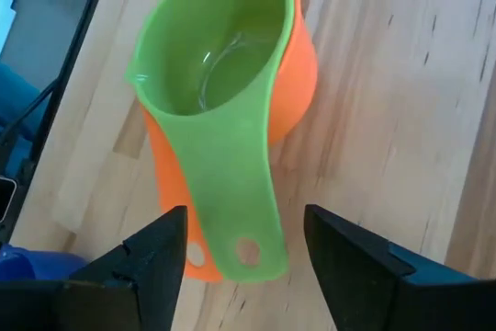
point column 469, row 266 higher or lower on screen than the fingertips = lower
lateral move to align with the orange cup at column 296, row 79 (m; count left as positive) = -0.020
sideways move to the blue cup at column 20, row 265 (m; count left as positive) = 0.147
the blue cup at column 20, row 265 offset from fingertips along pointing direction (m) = 0.067
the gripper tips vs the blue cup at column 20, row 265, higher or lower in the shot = higher
